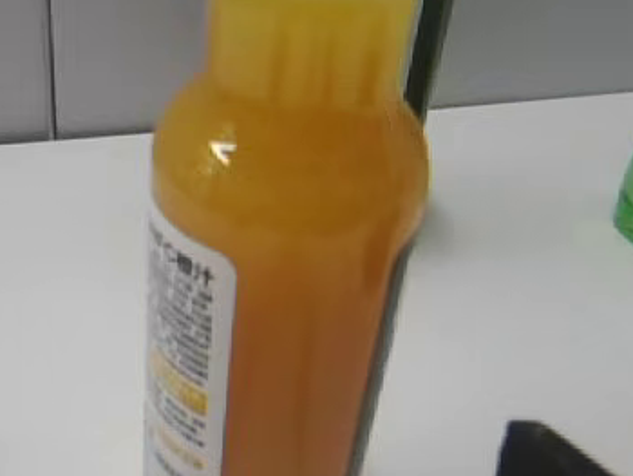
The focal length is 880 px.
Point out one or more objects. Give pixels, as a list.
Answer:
- bottle [286, 312]

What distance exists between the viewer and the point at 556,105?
1.540ft

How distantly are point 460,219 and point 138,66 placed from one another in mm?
156

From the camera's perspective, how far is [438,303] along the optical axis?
331 mm

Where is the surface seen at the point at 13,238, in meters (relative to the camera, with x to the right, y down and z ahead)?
(-0.117, 0.000, 0.334)

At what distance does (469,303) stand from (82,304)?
0.462 ft

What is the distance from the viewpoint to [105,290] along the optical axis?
31.6 cm

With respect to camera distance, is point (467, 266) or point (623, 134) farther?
point (623, 134)

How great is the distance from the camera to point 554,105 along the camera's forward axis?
1.539 ft

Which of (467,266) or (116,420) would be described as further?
(467,266)

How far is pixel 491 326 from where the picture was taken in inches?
12.72

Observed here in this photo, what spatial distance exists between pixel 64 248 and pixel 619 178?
0.814 feet

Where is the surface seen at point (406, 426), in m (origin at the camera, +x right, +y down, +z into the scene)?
(0.028, 0.059, 0.281)

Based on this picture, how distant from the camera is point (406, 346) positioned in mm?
311

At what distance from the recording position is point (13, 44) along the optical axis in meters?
0.367

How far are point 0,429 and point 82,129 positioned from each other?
0.178 m

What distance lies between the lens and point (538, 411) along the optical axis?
0.293 metres

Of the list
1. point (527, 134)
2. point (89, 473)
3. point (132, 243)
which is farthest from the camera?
point (527, 134)
